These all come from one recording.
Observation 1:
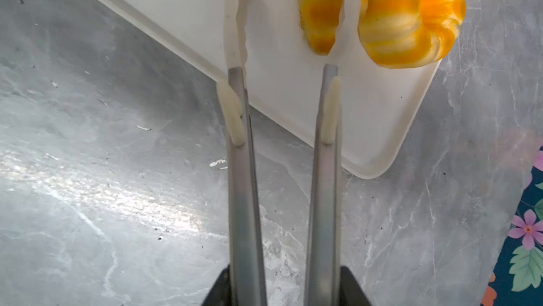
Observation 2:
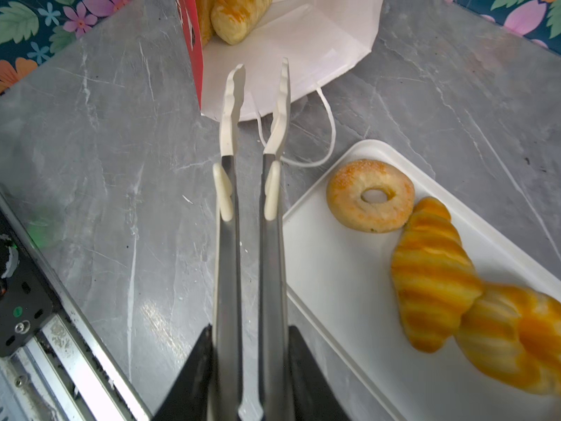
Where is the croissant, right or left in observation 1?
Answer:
Right
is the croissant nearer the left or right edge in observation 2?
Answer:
Right
